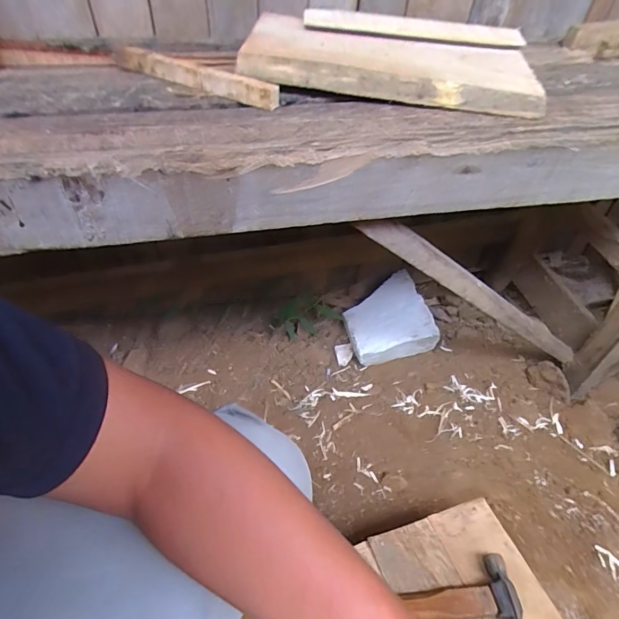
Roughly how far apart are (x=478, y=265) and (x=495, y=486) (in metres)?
0.627

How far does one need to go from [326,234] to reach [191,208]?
0.533 m

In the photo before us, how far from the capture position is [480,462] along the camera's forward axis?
31.00 inches

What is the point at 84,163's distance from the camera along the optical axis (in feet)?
1.142

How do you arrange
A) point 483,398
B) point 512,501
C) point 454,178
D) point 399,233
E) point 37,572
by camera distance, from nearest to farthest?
point 37,572, point 454,178, point 399,233, point 512,501, point 483,398

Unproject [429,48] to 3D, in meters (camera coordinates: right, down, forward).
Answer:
(0.145, -0.316, 0.499)

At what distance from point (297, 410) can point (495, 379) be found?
1.534 feet

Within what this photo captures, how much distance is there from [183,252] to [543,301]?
0.877 metres

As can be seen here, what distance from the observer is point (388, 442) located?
0.821 metres

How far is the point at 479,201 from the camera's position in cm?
46.3

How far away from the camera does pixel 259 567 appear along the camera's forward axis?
0.238 meters

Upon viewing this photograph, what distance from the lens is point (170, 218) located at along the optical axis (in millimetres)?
394

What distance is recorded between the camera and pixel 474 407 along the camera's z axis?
0.885m

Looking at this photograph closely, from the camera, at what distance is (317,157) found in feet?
1.263

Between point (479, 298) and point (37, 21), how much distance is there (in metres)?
0.788

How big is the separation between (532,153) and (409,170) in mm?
136

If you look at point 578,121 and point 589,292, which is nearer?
point 578,121

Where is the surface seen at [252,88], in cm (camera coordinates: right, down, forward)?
(-5.8, -22.5, 42.1)

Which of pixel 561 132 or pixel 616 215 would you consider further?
pixel 616 215

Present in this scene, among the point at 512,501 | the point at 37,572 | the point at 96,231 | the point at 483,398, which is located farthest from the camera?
the point at 483,398

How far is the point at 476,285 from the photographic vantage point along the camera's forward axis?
24.66 inches

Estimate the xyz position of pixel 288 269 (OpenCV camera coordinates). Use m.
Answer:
(-0.049, -0.092, 0.957)

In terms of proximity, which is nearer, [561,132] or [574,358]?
[561,132]
